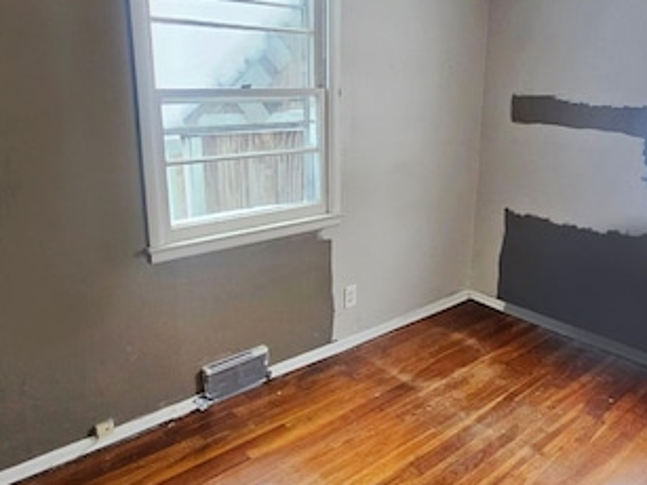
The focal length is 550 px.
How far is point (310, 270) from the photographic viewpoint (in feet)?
9.23

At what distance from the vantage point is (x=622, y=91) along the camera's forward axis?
2.65m

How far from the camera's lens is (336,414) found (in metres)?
2.50

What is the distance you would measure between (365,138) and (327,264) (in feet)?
2.26

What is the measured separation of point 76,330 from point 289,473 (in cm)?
97

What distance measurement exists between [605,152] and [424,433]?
171cm

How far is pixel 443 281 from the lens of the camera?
353cm

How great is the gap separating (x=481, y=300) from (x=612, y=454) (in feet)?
5.04

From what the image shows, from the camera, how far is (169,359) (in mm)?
2430

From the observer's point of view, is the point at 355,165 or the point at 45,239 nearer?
the point at 45,239

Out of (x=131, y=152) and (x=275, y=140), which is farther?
(x=275, y=140)

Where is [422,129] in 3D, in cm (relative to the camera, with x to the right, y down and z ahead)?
(57, -65, 307)

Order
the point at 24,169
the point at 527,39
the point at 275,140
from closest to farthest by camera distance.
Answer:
1. the point at 24,169
2. the point at 275,140
3. the point at 527,39

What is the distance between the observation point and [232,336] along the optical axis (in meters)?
2.62

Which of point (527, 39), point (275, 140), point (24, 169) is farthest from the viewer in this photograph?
point (527, 39)

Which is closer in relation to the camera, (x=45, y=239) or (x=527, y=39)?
(x=45, y=239)

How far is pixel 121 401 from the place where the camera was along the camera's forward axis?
2.34 m

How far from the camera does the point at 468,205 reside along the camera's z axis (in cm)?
351

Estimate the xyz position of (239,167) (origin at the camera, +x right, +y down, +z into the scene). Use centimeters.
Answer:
(-37, -34, 246)

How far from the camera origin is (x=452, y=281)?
11.8ft

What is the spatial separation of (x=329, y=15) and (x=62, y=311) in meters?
1.68

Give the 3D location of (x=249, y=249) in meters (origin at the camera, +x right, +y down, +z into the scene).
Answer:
(-0.33, 0.03, 2.55)

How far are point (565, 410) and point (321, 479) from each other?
1179mm
